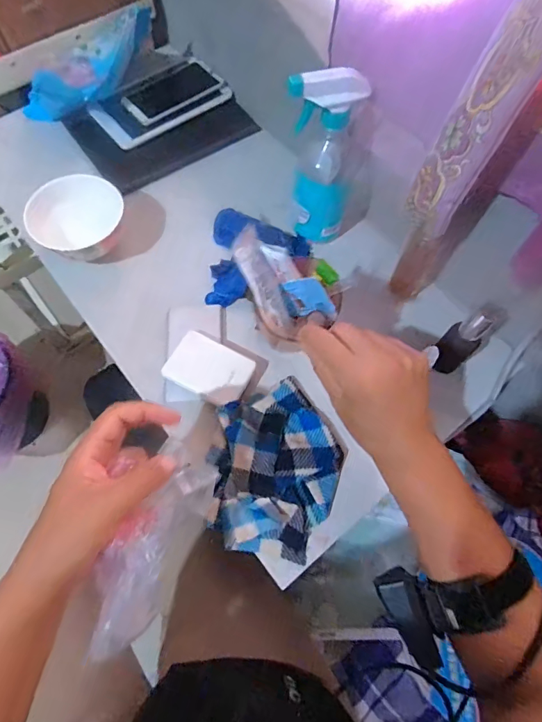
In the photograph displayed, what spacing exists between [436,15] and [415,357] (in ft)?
1.00

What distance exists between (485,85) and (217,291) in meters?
0.35

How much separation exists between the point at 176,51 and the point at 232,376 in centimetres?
64.5

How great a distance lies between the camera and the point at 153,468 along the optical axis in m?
0.34

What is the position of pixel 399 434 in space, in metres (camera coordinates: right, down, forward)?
(0.103, 0.059, 0.350)

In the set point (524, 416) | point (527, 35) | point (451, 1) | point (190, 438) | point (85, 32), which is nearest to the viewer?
point (527, 35)

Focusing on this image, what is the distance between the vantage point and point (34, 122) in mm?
697

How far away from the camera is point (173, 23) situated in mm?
747

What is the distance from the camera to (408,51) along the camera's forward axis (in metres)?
0.43

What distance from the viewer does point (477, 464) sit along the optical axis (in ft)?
2.07

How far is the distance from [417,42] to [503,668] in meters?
0.54

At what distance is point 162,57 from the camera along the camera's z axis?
795 mm

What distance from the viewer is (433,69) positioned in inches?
17.47

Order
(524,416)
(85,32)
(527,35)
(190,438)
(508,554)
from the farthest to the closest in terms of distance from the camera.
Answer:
(85,32) > (524,416) > (190,438) > (508,554) > (527,35)

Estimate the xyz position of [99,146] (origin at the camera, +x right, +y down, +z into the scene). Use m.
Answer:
(-0.264, -0.330, 0.672)

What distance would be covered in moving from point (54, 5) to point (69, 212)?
1.204ft

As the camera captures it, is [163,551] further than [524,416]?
No

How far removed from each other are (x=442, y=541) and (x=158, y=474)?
226 millimetres

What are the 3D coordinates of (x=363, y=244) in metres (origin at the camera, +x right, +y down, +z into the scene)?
(0.133, -0.168, 0.624)

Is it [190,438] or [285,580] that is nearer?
[285,580]

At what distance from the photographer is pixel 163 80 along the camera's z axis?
71.4cm

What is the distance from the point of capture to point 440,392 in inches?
21.83

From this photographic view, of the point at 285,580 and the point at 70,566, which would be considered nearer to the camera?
the point at 70,566
